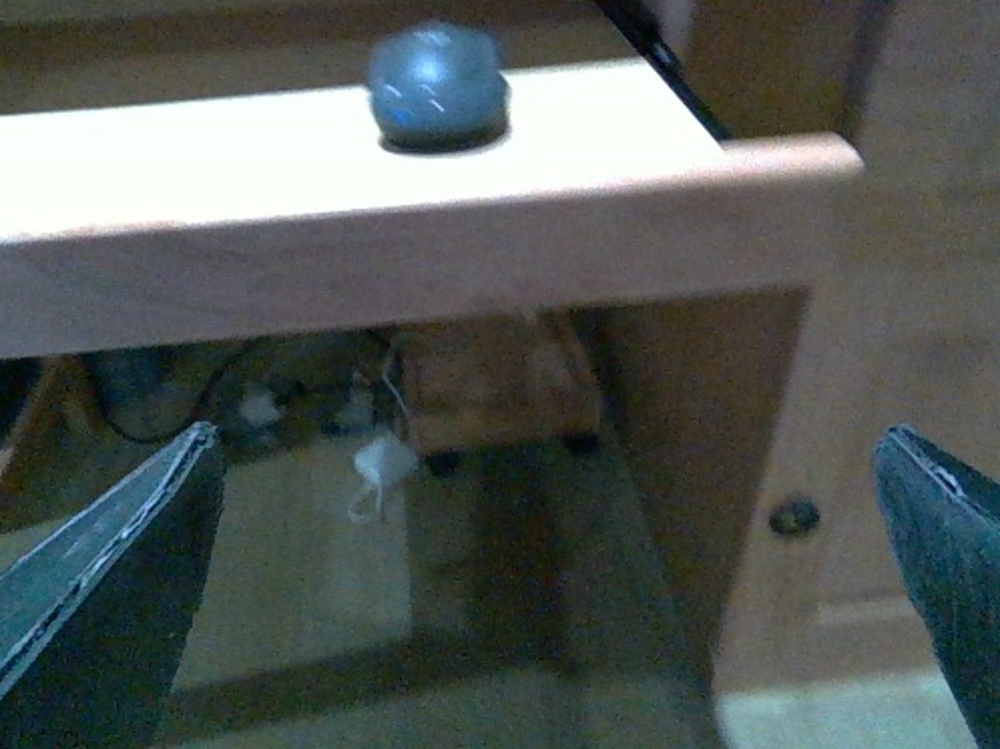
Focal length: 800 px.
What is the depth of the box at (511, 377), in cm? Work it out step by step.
Real size ≈ 25.7 cm
Endpoints: (403, 392), (594, 366)
Size in the image = √((594 - 403)² + (392 - 366)²) = 193 px
Depth = focal length × real size / size in the image = 800 × 25.7 / 193 = 106.5 cm
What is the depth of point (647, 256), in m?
0.267
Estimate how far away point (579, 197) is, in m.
0.254
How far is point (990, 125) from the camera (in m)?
0.445
